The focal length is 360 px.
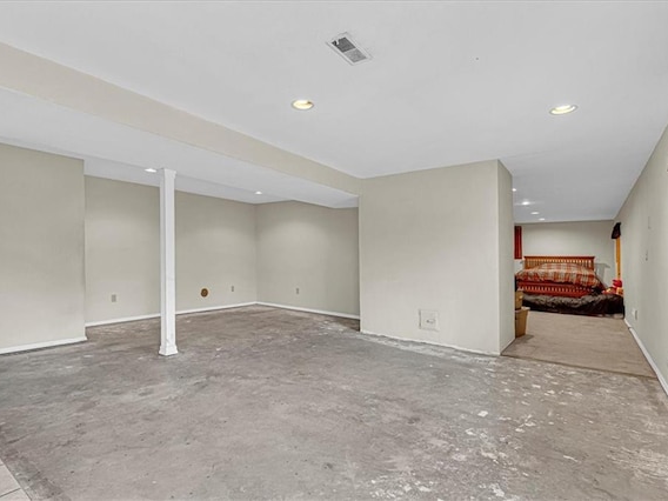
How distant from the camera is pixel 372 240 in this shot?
223 inches

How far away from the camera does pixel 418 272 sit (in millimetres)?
5190

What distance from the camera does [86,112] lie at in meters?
2.47

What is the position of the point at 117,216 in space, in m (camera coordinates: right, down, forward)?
(-3.88, -0.60, 6.26)

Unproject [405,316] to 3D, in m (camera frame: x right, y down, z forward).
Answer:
(1.04, 0.97, 5.31)

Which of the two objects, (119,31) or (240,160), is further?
(240,160)

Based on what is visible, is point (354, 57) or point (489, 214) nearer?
point (354, 57)

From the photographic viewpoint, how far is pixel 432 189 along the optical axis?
5076mm

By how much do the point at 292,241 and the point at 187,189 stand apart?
8.10 feet

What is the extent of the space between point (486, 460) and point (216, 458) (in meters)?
1.64

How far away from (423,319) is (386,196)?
74.1 inches

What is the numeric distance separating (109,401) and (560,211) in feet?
32.4

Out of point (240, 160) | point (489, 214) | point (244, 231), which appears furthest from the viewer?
point (244, 231)

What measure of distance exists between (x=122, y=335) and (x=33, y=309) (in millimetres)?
1189

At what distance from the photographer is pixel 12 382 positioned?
3314 mm

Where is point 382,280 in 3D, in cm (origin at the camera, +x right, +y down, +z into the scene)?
(74, 46, 554)

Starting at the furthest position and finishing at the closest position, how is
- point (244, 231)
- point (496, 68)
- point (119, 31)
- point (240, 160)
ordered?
point (244, 231), point (240, 160), point (496, 68), point (119, 31)

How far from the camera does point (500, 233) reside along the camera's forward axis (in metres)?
4.69

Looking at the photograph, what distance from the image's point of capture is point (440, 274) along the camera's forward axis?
500 centimetres

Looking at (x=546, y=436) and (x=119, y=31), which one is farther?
(x=546, y=436)

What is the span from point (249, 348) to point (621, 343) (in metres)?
5.19

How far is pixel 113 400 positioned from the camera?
9.85 feet

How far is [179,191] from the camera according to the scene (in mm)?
7209
